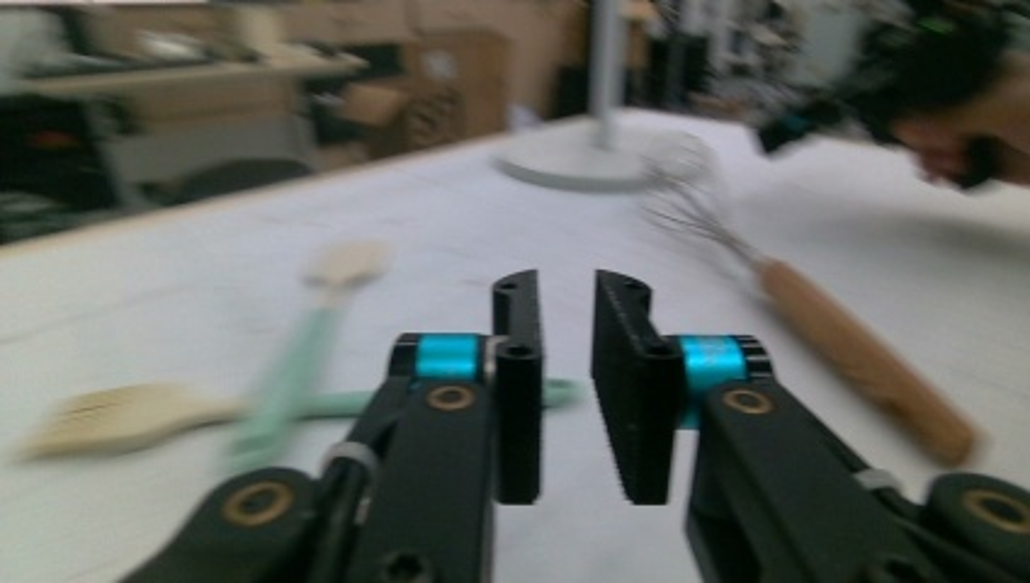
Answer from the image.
**how long the wooden handle @ (x=827, y=326) in real life**
11.7 cm.

**How wide must the gripper open to fit around the wooden handle @ (x=827, y=326)?**
1.9 cm.

**How far is the wooden handle @ (x=827, y=326) from me, looking through this camera?**
22.5 cm.

